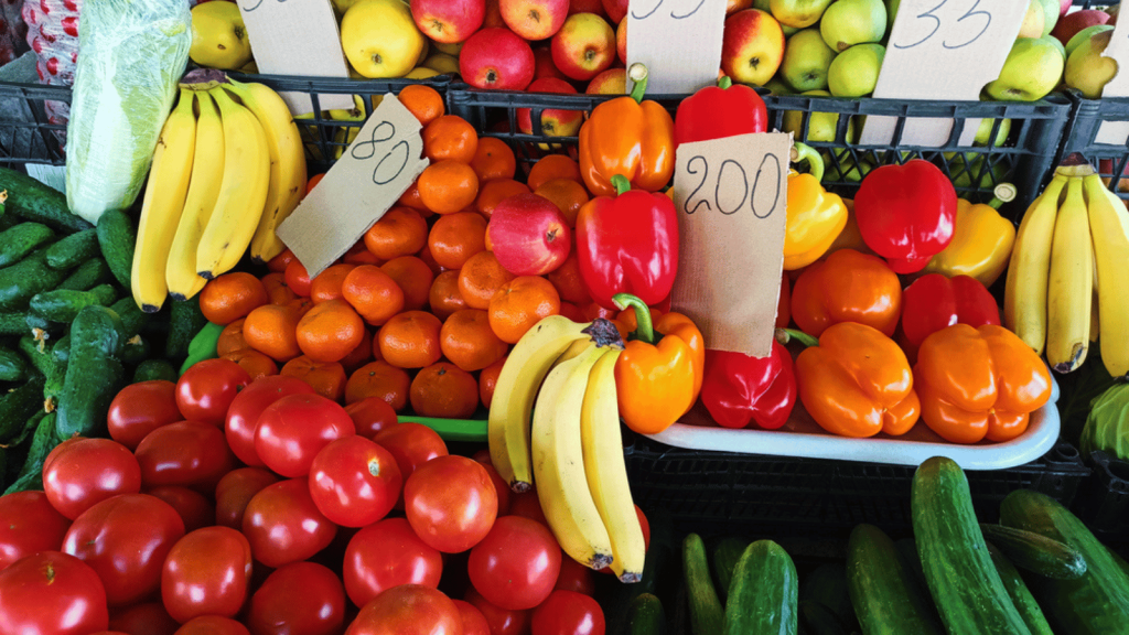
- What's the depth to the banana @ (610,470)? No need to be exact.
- Around 483 mm.
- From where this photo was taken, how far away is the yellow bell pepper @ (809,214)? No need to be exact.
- 591 mm.
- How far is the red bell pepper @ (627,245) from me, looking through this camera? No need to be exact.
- It's 557 mm away.
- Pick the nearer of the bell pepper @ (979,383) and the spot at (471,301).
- I'd say the bell pepper @ (979,383).
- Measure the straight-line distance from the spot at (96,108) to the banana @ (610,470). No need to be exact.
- Roughly 587 mm.
